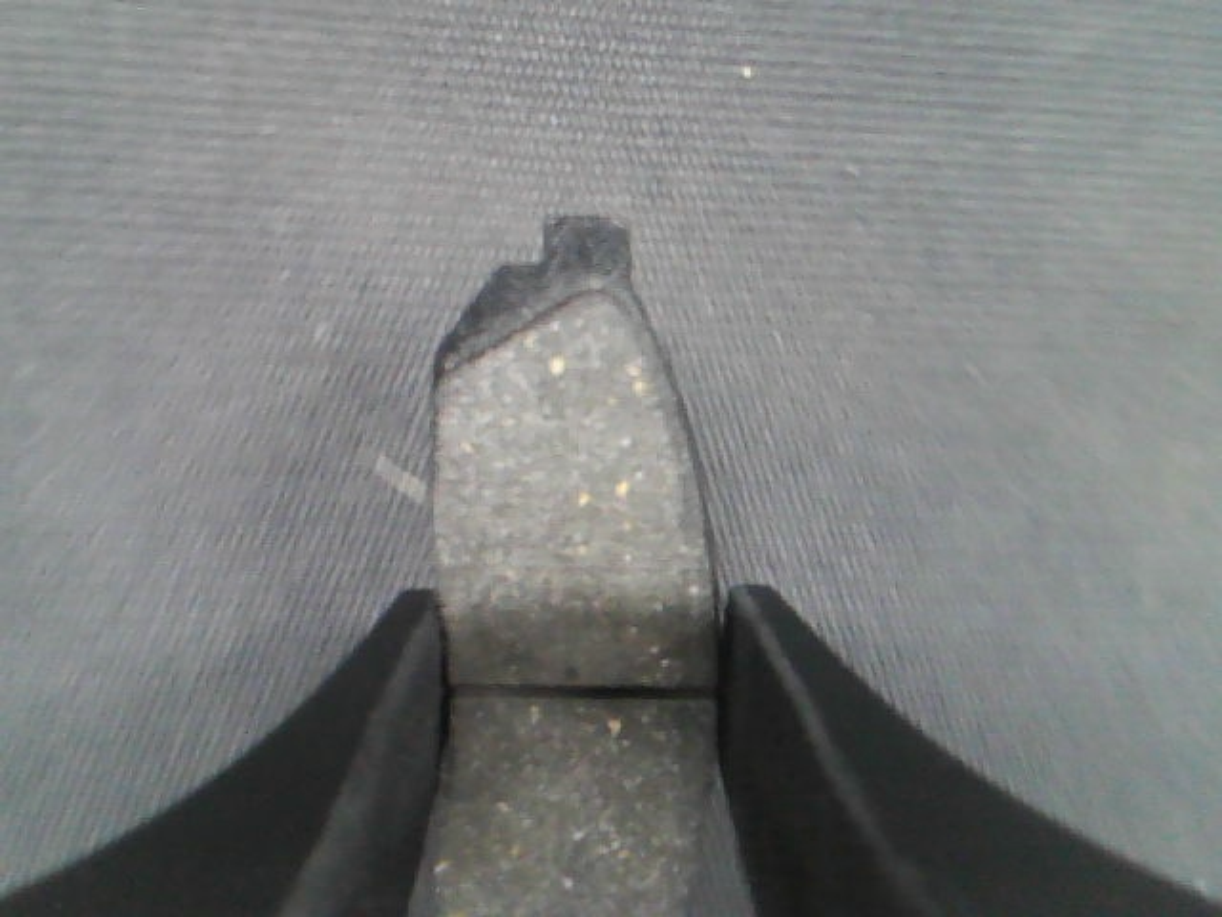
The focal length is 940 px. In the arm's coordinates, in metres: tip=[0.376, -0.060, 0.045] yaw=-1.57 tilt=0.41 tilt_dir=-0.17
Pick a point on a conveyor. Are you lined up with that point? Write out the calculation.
Conveyor: pixel (955, 287)
Going straight down, the gripper lands at: (592, 652)
Gap right in the image ~ 0.067 m
Gap up in the image ~ 0.055 m
Image right, in the arm's axes = (cos(yaw), sin(yaw)) = (cos(-1.57), sin(-1.57)) = (0.001, -1.000)
Image up, in the arm's axes = (-sin(yaw), cos(yaw)) = (1.000, 0.001)
Move = gap right * image right + gap up * image up = 0.067 * (0.001, -1.000) + 0.055 * (1.000, 0.001) = (0.055, -0.067) m
Goal = tip + move = (0.376, -0.060) + (0.055, -0.067) = (0.431, -0.127) m
Distance to move = sqrt(0.055**2 + (-0.067)**2) = 0.087 m
Lined up (within 0.02 m)? 0.087 >= 0.02, so no
